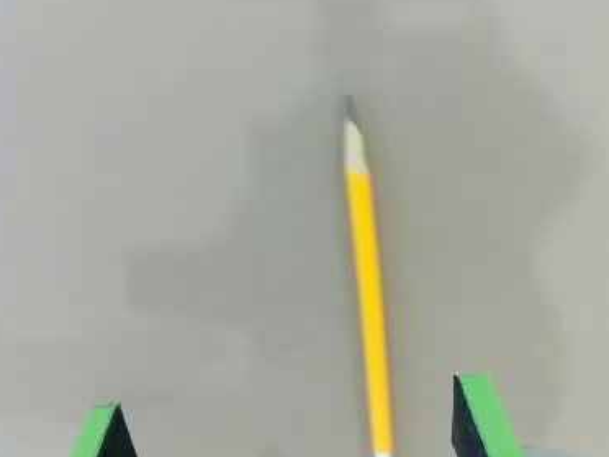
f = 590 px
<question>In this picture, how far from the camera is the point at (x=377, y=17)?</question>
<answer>Approximately 19.5 centimeters</answer>
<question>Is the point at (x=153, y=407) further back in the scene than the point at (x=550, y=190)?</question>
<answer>Yes</answer>
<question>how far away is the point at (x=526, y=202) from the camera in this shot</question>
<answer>Approximately 20.4 centimeters</answer>
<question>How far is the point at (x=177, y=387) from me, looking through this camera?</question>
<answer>Approximately 24.9 centimeters</answer>
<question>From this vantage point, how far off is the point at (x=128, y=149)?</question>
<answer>Approximately 22.2 centimeters</answer>
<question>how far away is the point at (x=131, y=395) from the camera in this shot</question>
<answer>Approximately 25.4 centimeters</answer>
